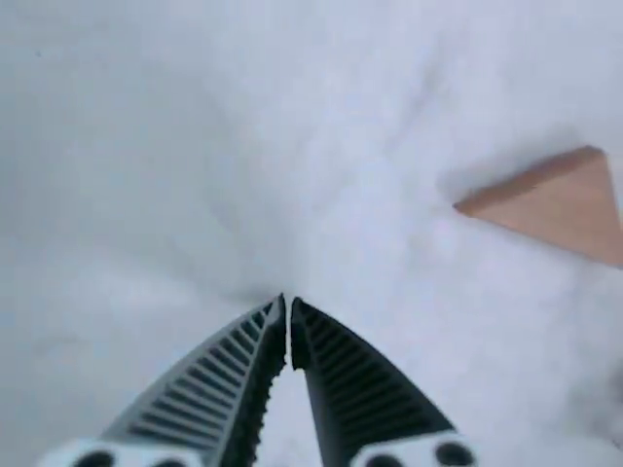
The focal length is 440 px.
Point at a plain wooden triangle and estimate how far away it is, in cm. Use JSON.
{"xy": [565, 204], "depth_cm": 10.5}
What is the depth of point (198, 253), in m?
0.120
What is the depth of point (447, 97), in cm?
10.3
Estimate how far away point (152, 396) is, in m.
0.088
